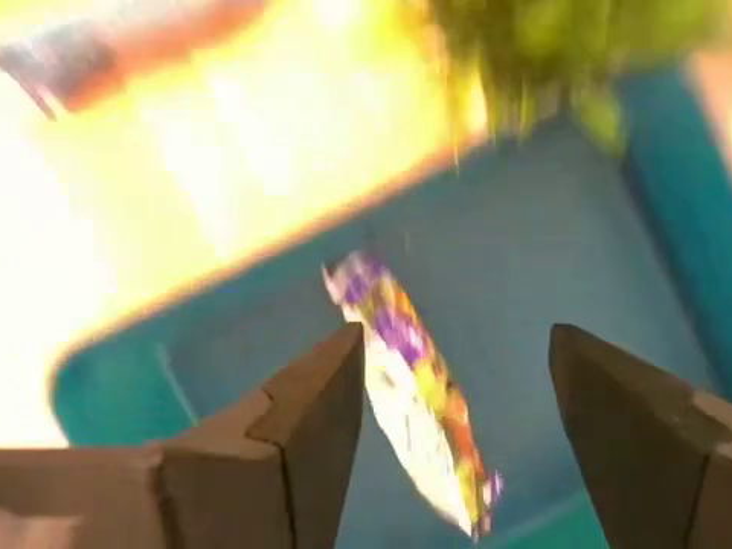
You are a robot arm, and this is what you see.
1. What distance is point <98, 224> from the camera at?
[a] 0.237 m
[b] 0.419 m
[a] 0.237 m
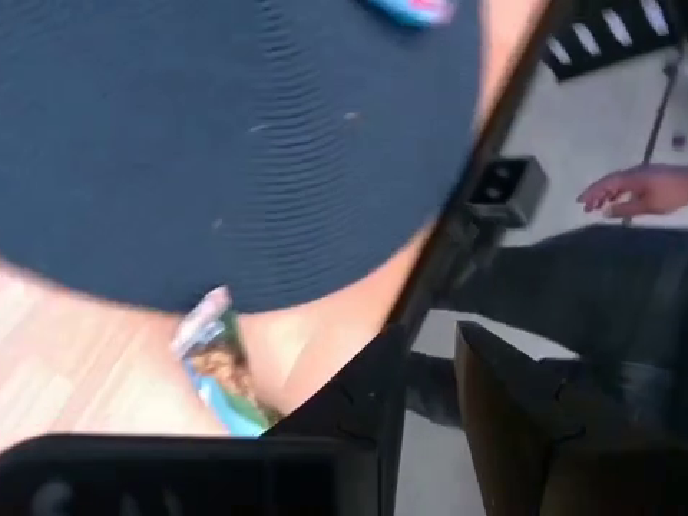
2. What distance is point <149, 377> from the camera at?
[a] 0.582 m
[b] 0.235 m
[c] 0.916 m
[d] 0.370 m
[b] 0.235 m
